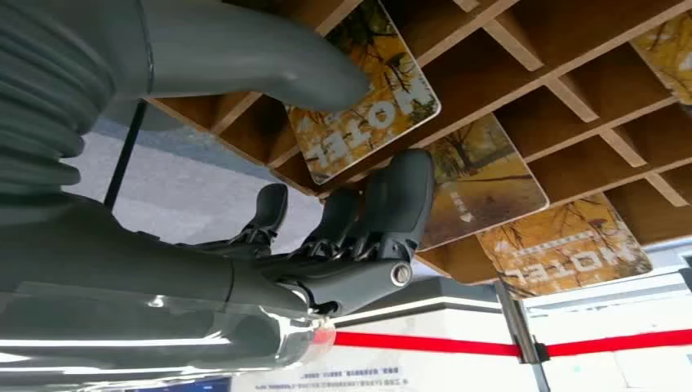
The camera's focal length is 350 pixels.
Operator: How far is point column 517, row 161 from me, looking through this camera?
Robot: ~15.0 centimetres.
